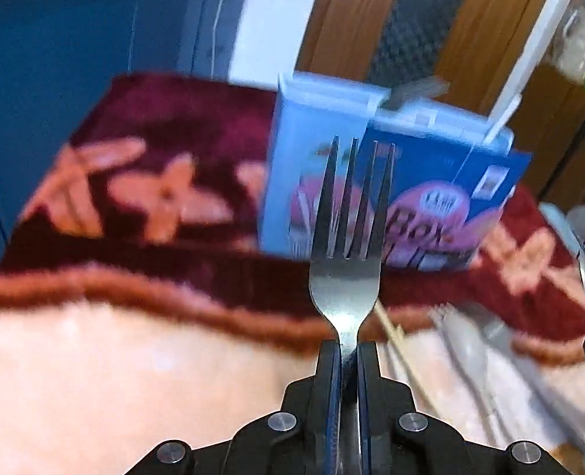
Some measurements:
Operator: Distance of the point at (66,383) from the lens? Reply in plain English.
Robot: 0.150 m or so.
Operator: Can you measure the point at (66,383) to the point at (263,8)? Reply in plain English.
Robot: It's about 1.556 m.
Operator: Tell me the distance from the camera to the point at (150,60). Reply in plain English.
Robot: Its depth is about 0.866 m.
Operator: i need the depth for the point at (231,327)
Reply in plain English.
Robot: I'd say 0.197 m.
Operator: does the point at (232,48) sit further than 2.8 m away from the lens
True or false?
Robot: False.
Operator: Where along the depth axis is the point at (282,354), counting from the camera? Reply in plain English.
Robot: The point at (282,354) sits about 0.191 m away.
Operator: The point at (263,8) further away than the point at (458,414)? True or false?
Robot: True.
